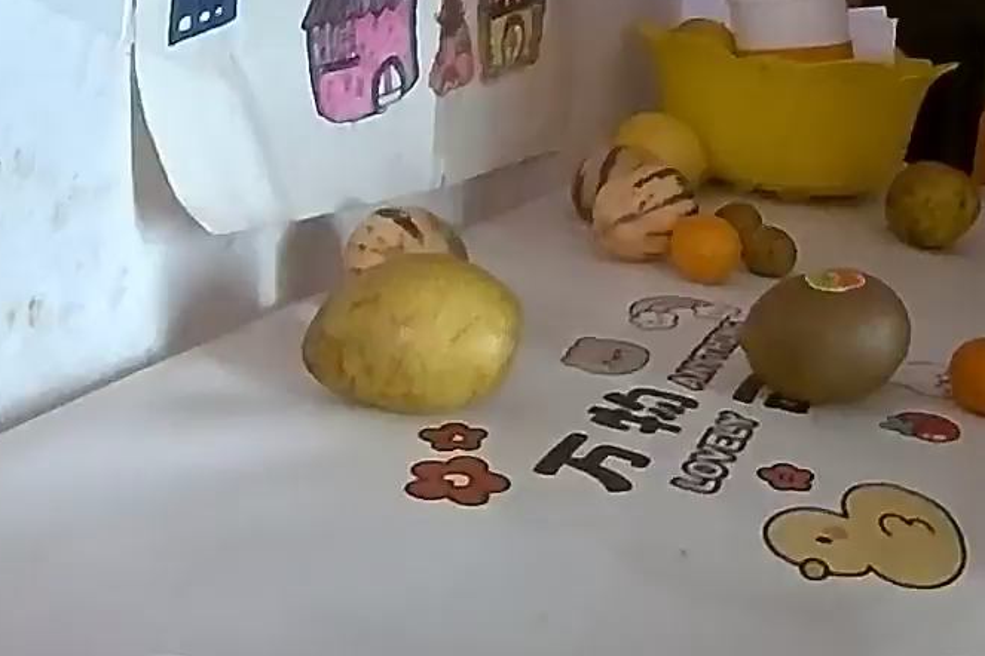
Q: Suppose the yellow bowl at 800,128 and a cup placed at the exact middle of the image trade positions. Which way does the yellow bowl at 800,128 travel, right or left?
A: left
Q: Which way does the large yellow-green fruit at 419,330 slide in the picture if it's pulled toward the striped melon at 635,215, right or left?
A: right
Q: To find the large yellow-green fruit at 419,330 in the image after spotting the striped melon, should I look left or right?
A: left
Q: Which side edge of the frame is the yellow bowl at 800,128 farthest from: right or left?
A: left
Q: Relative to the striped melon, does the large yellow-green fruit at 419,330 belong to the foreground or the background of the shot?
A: the foreground
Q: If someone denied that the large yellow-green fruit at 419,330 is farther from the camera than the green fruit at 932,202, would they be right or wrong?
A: right
